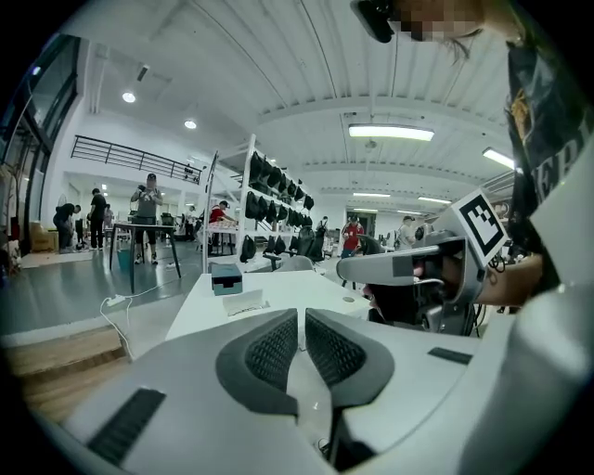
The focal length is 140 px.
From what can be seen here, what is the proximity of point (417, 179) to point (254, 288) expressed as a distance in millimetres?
4829

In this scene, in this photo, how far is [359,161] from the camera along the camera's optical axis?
120.25 inches

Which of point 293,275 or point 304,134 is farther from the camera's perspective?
point 304,134

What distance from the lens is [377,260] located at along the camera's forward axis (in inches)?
4.70

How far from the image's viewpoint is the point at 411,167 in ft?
8.693

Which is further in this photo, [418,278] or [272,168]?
[272,168]

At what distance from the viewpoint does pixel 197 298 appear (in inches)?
19.40

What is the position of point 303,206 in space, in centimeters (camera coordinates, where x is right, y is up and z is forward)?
(7.8, 66.6, 277.4)

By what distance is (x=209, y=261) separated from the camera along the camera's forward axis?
1.494 m

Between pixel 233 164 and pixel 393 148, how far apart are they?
2.951 m

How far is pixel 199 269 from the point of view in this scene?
6.976ft

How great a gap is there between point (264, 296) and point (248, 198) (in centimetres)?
96.0

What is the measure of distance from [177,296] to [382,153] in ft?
13.752

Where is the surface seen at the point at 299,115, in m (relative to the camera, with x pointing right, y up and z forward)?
(-0.011, 1.762, 1.605)

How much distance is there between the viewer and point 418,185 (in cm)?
349.1

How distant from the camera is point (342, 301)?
2.023 feet

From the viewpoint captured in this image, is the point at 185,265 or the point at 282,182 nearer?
the point at 282,182

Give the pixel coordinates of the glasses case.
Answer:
(225, 276)
